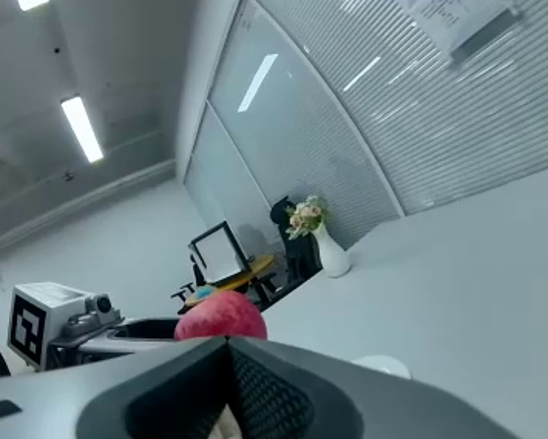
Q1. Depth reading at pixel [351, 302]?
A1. Approximately 65.5 centimetres.

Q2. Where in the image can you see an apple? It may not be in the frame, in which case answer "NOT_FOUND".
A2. [218, 319]

